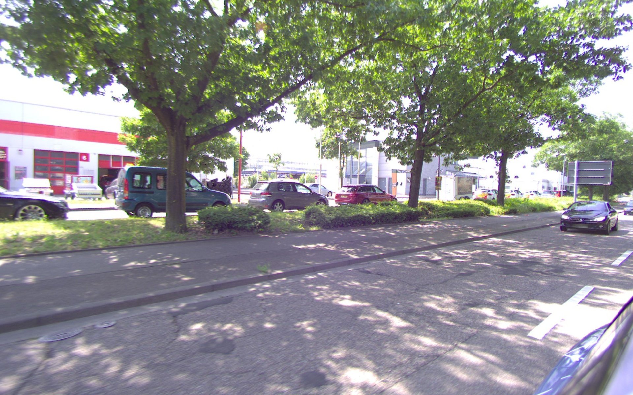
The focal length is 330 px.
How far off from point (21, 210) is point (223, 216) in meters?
5.44

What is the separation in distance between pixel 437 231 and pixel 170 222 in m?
8.70

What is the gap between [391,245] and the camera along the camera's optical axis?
8.47m

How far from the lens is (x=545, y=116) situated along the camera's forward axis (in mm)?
24408

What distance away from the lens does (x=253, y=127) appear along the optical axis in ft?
33.3

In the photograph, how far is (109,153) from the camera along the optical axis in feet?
97.5

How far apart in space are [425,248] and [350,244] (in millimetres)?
2113

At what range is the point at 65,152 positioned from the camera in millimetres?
27804

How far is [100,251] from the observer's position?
21.0ft

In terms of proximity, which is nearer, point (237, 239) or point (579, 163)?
point (237, 239)

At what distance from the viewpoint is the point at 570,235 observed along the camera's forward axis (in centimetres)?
1274

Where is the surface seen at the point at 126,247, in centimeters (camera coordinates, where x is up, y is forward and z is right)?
(-107, 674, -382)

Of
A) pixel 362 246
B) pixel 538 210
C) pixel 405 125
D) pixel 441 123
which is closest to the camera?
pixel 362 246

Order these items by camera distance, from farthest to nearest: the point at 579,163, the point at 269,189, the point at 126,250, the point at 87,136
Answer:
the point at 579,163
the point at 87,136
the point at 269,189
the point at 126,250

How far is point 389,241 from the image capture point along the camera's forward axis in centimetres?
903

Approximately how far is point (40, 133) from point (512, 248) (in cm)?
3324

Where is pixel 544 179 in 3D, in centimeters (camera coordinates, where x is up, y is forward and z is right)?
(316, 7390, 5234)

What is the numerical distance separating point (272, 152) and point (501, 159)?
40.7 meters

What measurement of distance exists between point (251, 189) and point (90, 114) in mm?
22522

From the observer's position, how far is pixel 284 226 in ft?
33.4

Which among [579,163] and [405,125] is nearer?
[405,125]

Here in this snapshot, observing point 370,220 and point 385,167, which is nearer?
point 370,220

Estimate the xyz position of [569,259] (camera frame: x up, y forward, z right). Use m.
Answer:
(-1.50, 7.74, 6.07)
